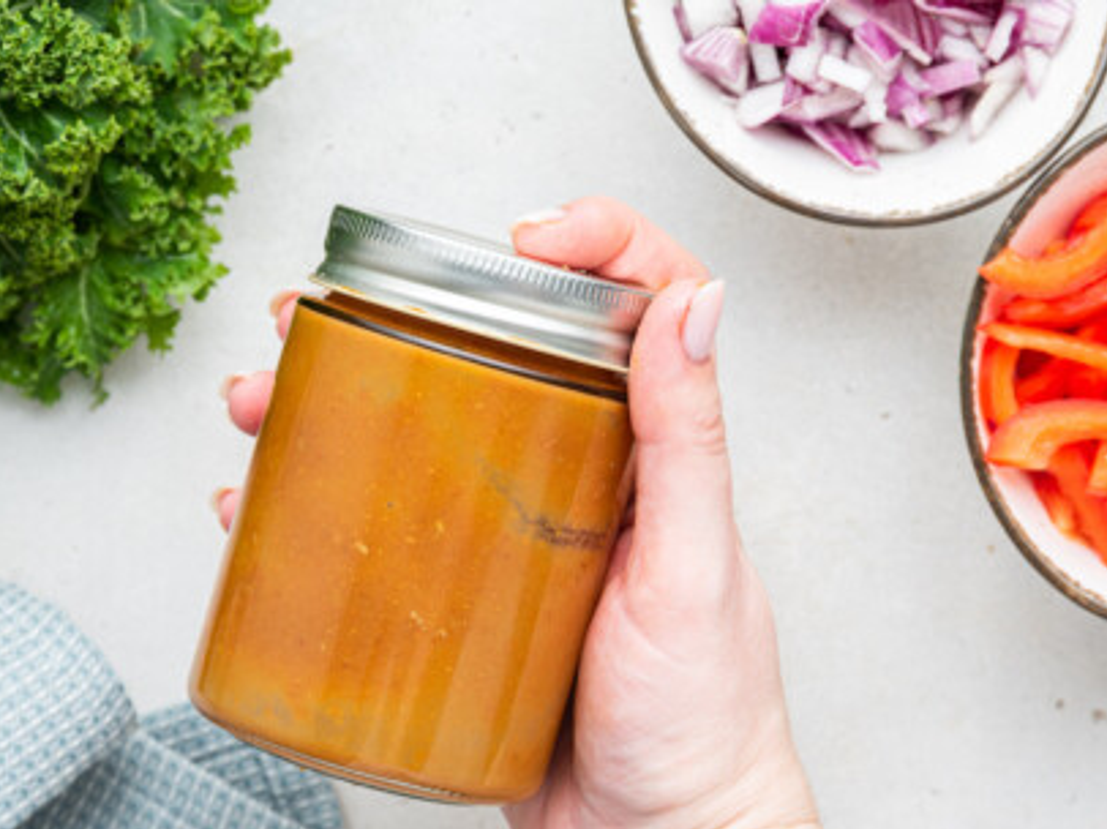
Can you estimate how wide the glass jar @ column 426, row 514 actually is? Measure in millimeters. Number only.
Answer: 77
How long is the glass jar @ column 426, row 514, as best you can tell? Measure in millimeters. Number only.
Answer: 115
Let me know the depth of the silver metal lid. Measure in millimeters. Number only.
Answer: 526
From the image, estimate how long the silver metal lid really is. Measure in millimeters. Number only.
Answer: 67
